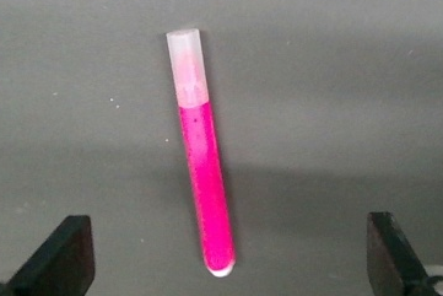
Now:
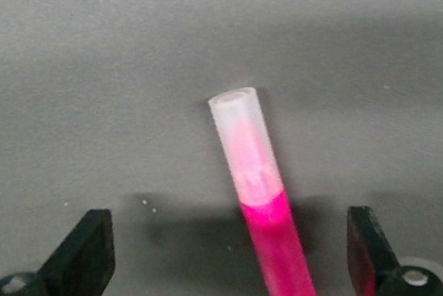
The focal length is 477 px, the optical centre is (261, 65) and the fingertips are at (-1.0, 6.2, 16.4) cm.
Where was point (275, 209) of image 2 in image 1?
[201, 114]
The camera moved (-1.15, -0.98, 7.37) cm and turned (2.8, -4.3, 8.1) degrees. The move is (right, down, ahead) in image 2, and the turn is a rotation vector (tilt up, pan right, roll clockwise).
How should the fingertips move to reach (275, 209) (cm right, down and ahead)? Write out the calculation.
In image 1: (201, 114)
Lens distortion: small
Without the rotation = (201, 114) rotated by (-2.8, 4.3, -8.1) degrees = (246, 143)
Shift in y = 143 - 209 = -66 px
Pixels from centre = 143 - 65 = 78 px
Depth = (focal length * move down - pixels from centre * move ahead) / shift = (477 * (-0.98) - 78 * 7.37) / (-66) = (-467.46 - 574.86) / (-66) = -1042.32 / (-66) = 15.8 cm
Right of the camera = (x - centre x) * depth / focal length = (275 - 261) * 15.8 / 477 = 0.5 cm
Down from the camera = (y - centre y) * depth / focal length = (209 - 65) * 15.8 / 477 = 4.8 cm
Offset = (right, down, depth) - fingertips = (0.5, 4.8, 15.8) - (-1.0, 6.2, 16.4) = (1.5, -1.4, -0.6) cm
Would closing now pinch that exact spot? maybe
